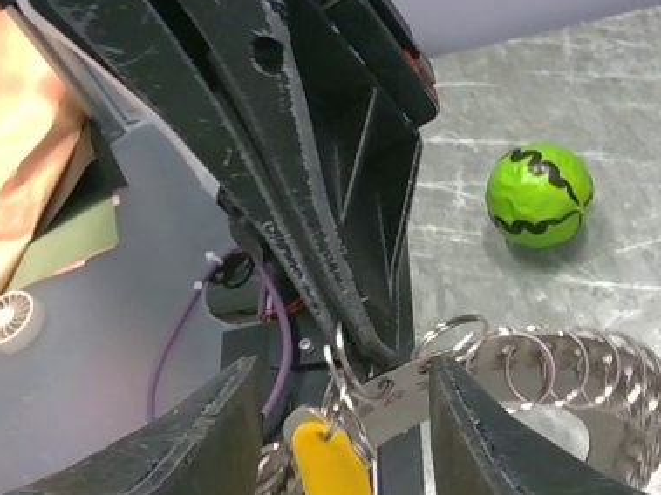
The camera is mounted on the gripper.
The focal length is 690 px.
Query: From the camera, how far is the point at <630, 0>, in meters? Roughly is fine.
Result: 0.73m.
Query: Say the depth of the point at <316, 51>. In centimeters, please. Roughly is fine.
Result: 19cm.
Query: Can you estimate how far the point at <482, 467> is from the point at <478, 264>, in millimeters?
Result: 498mm.
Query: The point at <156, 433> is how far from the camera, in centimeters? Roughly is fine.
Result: 10cm.
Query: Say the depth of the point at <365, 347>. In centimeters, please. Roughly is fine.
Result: 17cm.
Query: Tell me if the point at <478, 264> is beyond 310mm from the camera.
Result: Yes.
